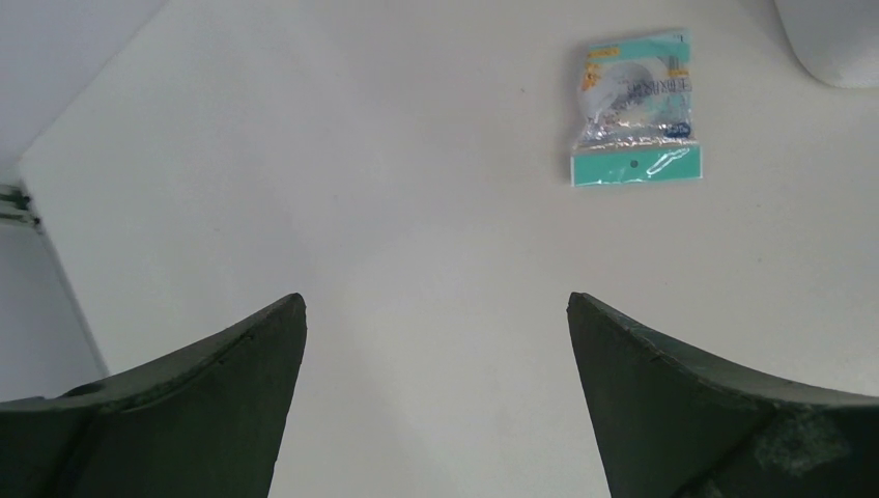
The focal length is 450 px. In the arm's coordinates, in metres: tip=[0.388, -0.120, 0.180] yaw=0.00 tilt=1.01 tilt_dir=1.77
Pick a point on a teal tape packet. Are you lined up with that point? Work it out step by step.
Teal tape packet: pixel (635, 145)
Spot straight below the gripper: (513, 298)
Error right in the picture ~ 0.081 m
Error up in the picture ~ 0.095 m
Picture right, in the arm's axes = (cos(yaw), sin(yaw)) = (cos(0.00), sin(0.00)) = (1.000, 0.000)
Picture up, in the arm's axes = (-sin(yaw), cos(yaw)) = (0.000, 1.000)
Move = error right * picture right + error up * picture up = 0.081 * (1.000, 0.000) + 0.095 * (0.000, 1.000) = (0.081, 0.095) m
Target = tip + move = (0.388, -0.120) + (0.081, 0.095) = (0.469, -0.025) m
Length of the move = sqrt(0.081**2 + 0.095**2) = 0.125 m
Lined up (within 0.02 m)? 0.125 >= 0.02, so no
